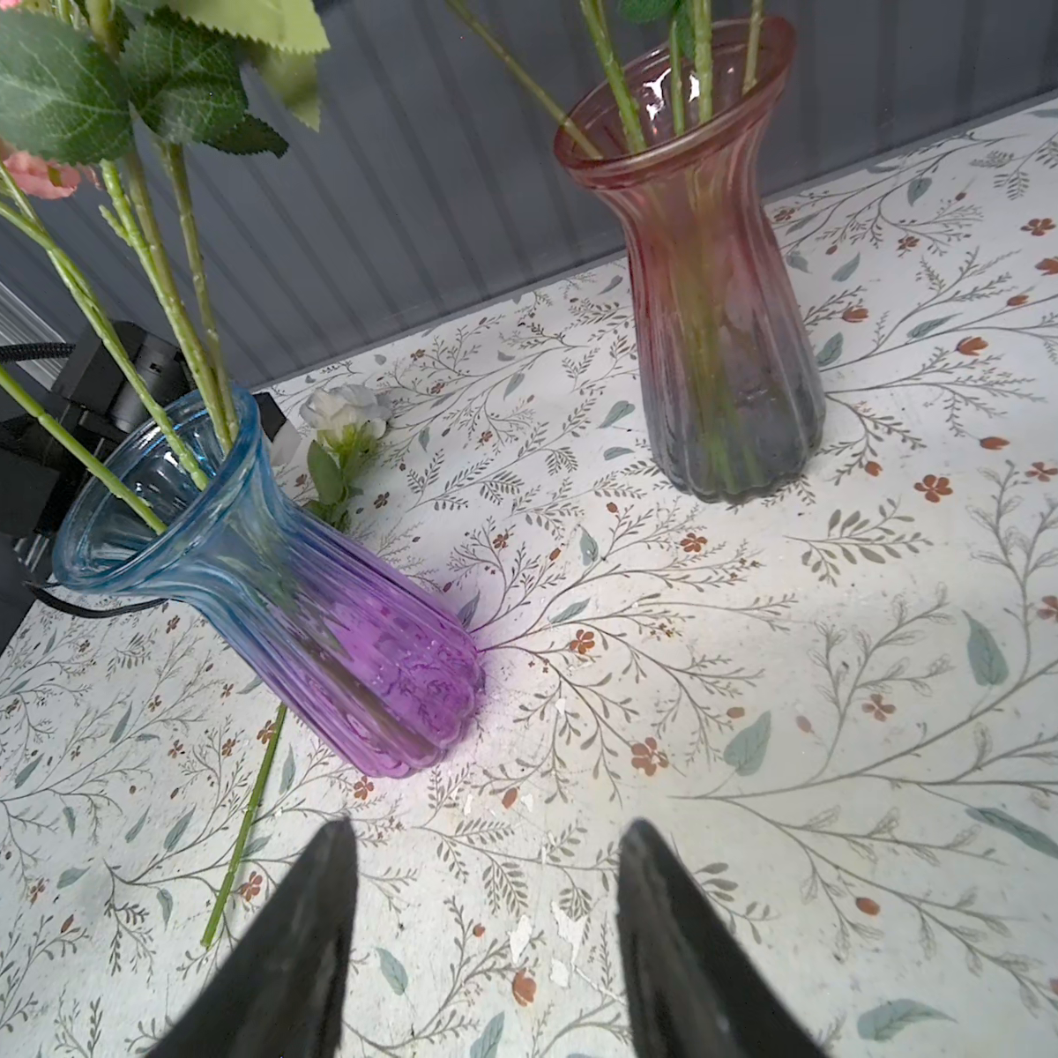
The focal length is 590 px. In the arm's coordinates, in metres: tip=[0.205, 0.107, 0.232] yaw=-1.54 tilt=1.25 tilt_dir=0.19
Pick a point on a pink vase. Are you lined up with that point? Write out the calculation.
Pink vase: pixel (732, 387)
Where the gripper would land, going straight down: (717, 1004)
Offset right in the picture: about 0.086 m
Offset up in the picture: about 0.226 m
Picture right, in the arm's axes = (cos(yaw), sin(yaw)) = (cos(-1.54), sin(-1.54)) = (0.031, -1.000)
Picture up, in the arm's axes = (-sin(yaw), cos(yaw)) = (1.000, 0.031)
Move = offset right * picture right + offset up * picture up = 0.086 * (0.031, -1.000) + 0.226 * (1.000, 0.031) = (0.229, -0.079) m
Target = tip + move = (0.205, 0.107) + (0.229, -0.079) = (0.434, 0.028) m
Distance to move = sqrt(0.229^2 + (-0.079)^2) = 0.242 m
Lined up (within 0.02 m)? 0.242 >= 0.02, so no
